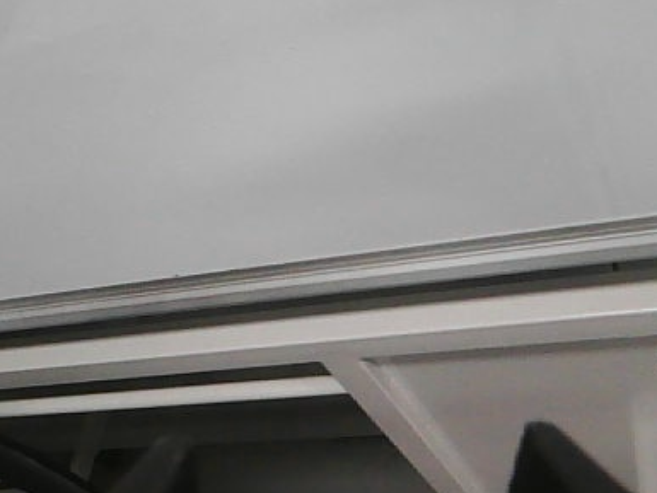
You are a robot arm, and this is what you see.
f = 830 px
measured depth of the surface at [285, 377]: 43.4 cm.
measured depth of the surface at [480, 222]: 29.1 cm.
measured depth of the surface at [236, 331]: 39.2 cm.
